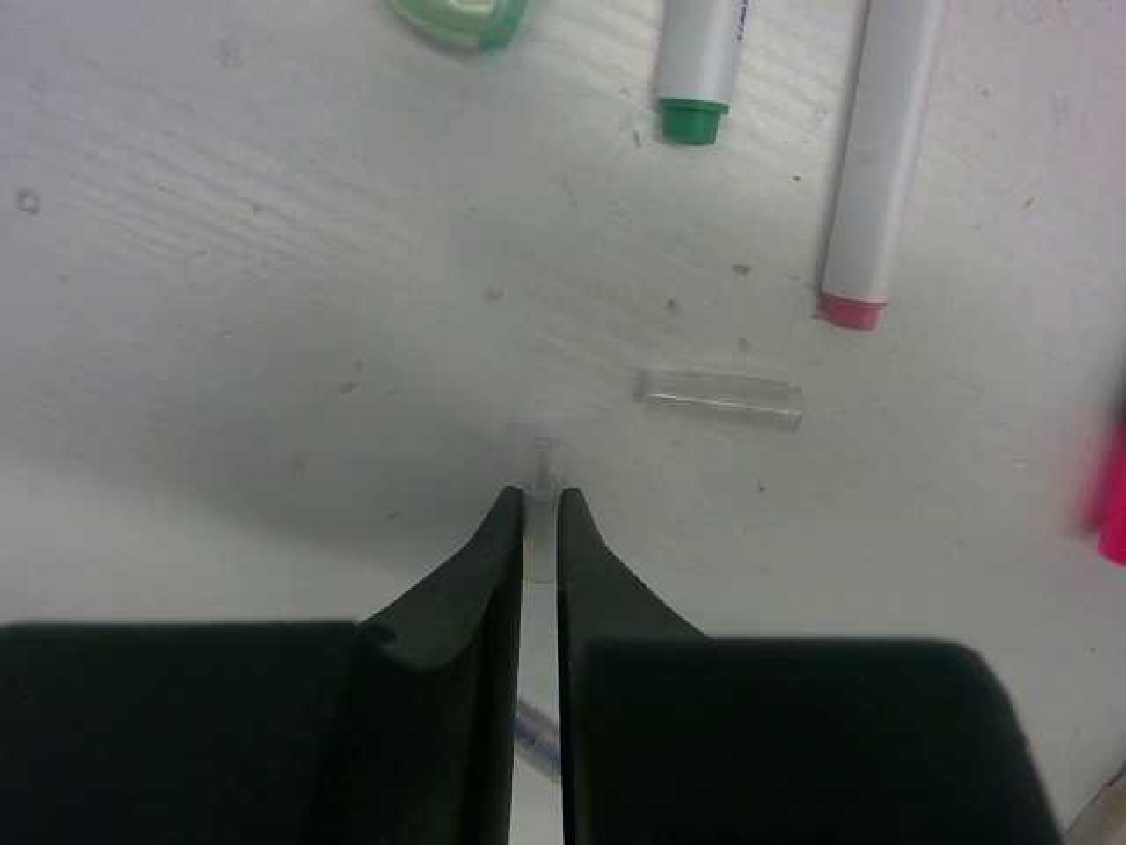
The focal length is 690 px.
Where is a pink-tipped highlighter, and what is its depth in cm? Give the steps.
Position in the image: (875, 157)
Endpoints: (845, 155), (914, 168)
Size in pixels = √((914 - 845)² + (168 - 155)²) = 70 px
Physical size ≈ 1.3 cm
Depth = focal length × physical size / size in pixels = 690 × 1.3 / 70 = 12.8 cm
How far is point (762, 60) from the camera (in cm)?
12.4
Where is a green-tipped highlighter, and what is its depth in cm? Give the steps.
Position in the image: (701, 62)
Endpoints: (657, 66), (735, 75)
Size in pixels = √((735 - 657)² + (75 - 66)²) = 79 px
Physical size ≈ 1.4 cm
Depth = focal length × physical size / size in pixels = 690 × 1.4 / 79 = 12.2 cm
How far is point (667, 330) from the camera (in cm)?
14.4
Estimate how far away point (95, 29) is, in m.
0.115
